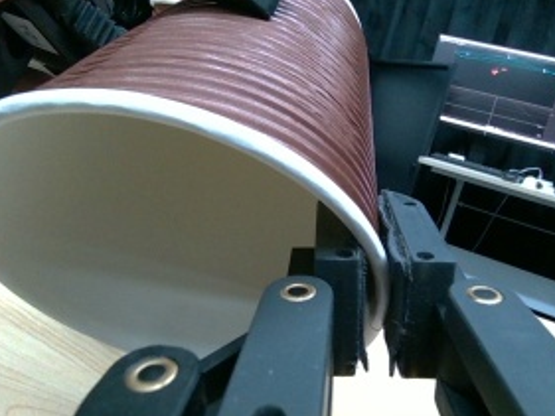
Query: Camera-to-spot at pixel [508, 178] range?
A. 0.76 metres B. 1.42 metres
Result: B
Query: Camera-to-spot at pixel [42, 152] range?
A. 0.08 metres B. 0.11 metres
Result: B
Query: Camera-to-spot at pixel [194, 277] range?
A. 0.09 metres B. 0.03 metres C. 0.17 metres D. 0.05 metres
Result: C
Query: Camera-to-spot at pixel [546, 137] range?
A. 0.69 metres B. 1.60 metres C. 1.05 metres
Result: B
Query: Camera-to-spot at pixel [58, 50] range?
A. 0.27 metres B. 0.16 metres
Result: B
